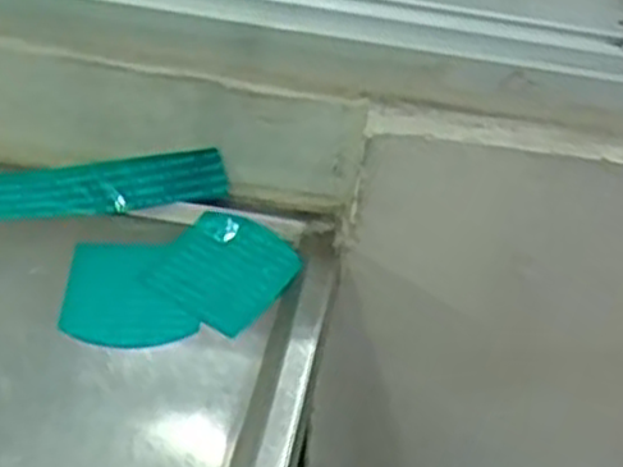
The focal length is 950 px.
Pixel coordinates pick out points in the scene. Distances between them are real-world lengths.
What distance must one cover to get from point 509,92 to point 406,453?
15.62 inches

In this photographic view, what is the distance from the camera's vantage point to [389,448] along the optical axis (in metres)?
0.912

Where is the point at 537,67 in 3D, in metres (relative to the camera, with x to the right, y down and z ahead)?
(0.160, -0.118, 0.664)

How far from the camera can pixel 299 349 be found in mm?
653

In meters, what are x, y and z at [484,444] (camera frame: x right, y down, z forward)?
(0.160, 0.196, 0.881)

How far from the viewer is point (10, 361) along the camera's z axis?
651 mm

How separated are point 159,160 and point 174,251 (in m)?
0.077

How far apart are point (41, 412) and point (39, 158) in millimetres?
236

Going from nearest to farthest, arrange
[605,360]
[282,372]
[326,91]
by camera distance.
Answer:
[282,372], [326,91], [605,360]

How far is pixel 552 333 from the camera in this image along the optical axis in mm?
768

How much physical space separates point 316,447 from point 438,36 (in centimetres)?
44.9

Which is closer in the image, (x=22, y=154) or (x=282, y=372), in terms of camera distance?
(x=282, y=372)

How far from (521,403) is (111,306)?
36.3cm

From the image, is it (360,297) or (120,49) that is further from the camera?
(360,297)

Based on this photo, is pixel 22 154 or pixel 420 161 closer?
pixel 420 161

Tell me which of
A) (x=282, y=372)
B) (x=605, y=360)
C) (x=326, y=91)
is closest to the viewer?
(x=282, y=372)

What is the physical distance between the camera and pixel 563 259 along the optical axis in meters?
0.725

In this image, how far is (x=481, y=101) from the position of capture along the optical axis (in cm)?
68.0

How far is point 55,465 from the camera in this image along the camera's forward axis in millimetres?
596

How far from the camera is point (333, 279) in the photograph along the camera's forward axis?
70.8cm

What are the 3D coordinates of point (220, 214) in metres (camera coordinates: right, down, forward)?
(-0.071, -0.015, 0.759)

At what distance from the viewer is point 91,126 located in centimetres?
75.0

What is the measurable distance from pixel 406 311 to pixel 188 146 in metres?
0.218
